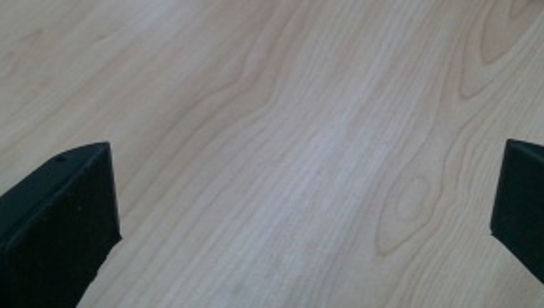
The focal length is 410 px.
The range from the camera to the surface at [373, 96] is 9.1 inches.
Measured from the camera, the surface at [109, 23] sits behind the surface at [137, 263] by 3.3 inches.
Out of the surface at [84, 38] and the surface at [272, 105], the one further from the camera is the surface at [84, 38].
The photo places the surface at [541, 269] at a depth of 3.2 inches.
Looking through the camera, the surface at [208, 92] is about 9.7 inches away.
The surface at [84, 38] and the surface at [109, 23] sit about 0.8 inches from each other.
